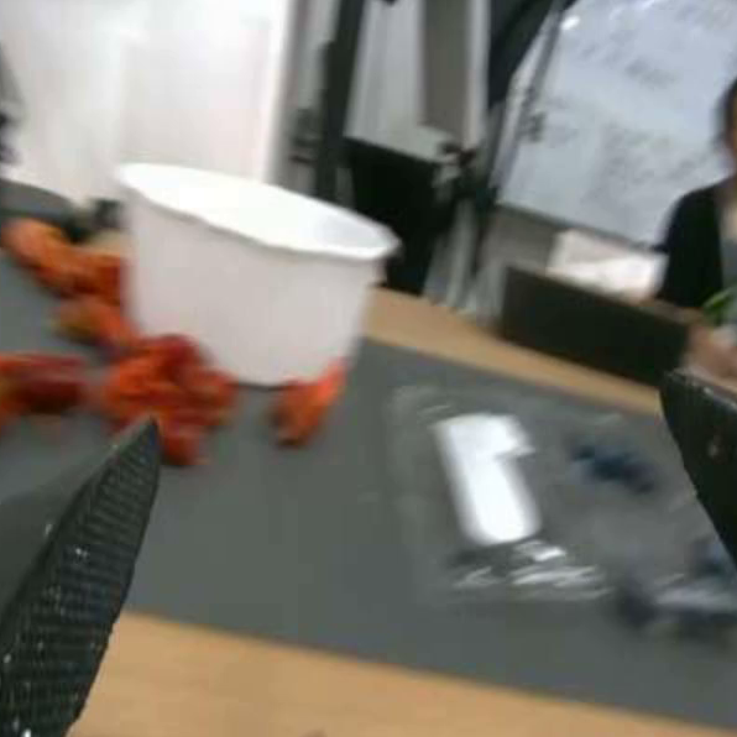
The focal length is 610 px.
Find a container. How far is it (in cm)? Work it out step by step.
Location: (260, 271)
Opposite edges: (128, 240), (363, 318)
Span in pixels = √((363 - 128)² + (318 - 240)²) = 248 px
Real span ≈ 18.2 cm
Depth = focal length × real span / span in pixels = 610 × 18.2 / 248 = 44.8 cm
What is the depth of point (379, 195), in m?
2.773
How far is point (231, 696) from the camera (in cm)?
21.6
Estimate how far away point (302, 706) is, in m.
0.220
